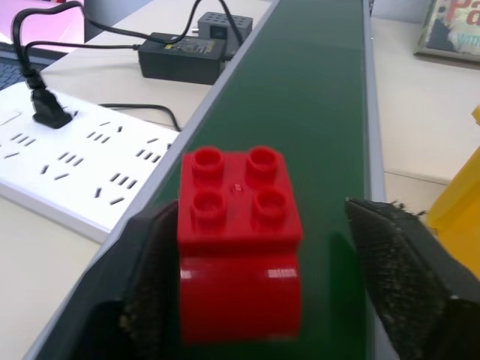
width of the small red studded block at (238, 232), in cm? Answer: 3.1 cm
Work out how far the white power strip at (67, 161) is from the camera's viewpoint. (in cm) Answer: 18.6 cm
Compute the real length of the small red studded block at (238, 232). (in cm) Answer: 5.5 cm
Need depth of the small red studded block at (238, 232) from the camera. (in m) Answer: 0.077 m
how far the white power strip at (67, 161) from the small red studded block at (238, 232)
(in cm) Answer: 15.6 cm
